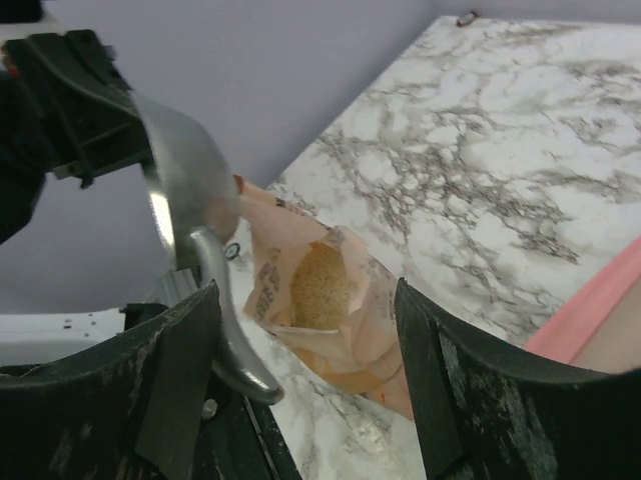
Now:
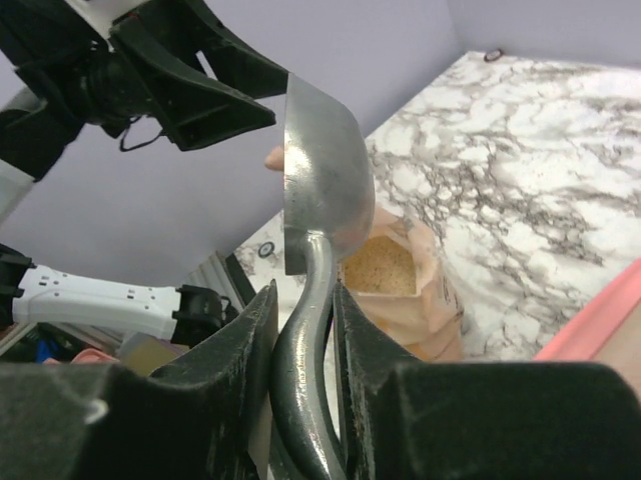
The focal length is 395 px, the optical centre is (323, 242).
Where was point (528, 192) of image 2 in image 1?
[498, 178]
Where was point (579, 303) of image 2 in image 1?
[550, 309]
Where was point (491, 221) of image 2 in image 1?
[458, 213]
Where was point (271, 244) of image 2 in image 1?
[237, 245]
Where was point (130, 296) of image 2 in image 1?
[67, 326]
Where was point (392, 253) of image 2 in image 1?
hidden
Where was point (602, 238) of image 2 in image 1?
[577, 230]
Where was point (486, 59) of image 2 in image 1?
[459, 24]
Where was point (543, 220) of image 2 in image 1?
[514, 210]
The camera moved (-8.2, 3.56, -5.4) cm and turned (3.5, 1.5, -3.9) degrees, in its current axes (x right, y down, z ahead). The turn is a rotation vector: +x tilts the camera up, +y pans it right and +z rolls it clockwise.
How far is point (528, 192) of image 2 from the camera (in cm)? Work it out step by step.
In image 1: (498, 178)
Lens distortion: small
Corrected for the turn = (498, 178) rotated by (-3.5, -1.5, 3.9) degrees = (488, 215)
Disparity in x = 488 - 528 = -40 px
Pixels from centre = 488 - 323 = 165 px
Depth = (focal length * move right - pixels from centre * move ahead) / disparity = (395 * (-8.2) - 165 * (-5.4)) / (-40) = (-3239 - (-891)) / (-40) = -2348 / (-40) = 58.7 cm
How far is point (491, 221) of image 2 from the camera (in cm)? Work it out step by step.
In image 1: (458, 213)
Lens distortion: small
Corrected for the turn = (458, 213) rotated by (-3.5, -1.5, 3.9) degrees = (447, 246)
Disparity in x = 447 - 491 = -44 px
Pixels from centre = 447 - 323 = 124 px
Depth = (focal length * move right - pixels from centre * move ahead) / disparity = (395 * (-8.2) - 124 * (-5.4)) / (-44) = (-3239 - (-669.6)) / (-44) = -2569.4 / (-44) = 58.4 cm
